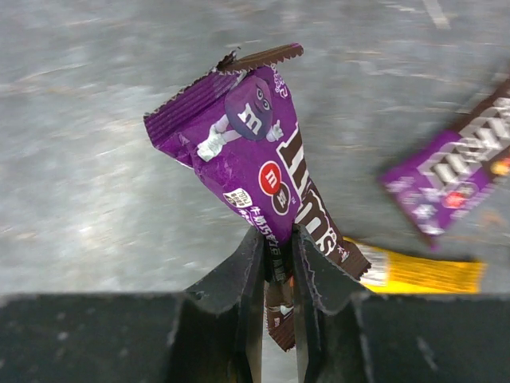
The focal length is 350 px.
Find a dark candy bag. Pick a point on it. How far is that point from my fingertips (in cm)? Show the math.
Where the fingertips would meet: at (279, 231), depth ≈ 15.0 cm
Dark candy bag: at (449, 175), depth ≈ 21.5 cm
Forward = object depth - fingertip depth = 21.5 - 15.0 = 6.5 cm
Right of the fingertips ≈ 10.6 cm
Down from the fingertips ≈ -2.7 cm
Straight-line distance = √(forward² + right² + down²) = √(6.5² + 10.6² + (-2.7)²) = 12.7 cm
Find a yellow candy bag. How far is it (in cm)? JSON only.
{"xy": [400, 274], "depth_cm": 21.4}
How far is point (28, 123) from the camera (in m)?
0.20
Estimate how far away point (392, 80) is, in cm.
22.4
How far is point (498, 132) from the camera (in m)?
0.21
